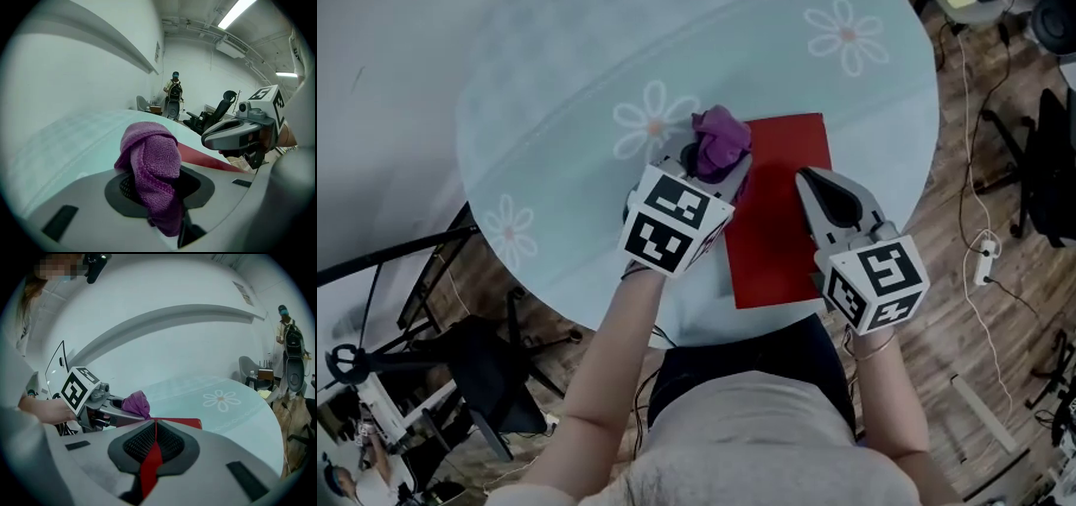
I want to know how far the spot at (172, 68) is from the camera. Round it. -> 2.1 m
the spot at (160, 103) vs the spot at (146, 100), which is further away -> The spot at (160, 103)
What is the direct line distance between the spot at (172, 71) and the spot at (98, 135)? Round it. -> 2.7 m
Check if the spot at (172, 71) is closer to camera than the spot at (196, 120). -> No
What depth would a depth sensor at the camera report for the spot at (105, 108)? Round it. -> 0.7 m
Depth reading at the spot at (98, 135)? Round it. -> 0.3 m
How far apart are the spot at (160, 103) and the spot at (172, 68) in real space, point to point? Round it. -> 1.3 m
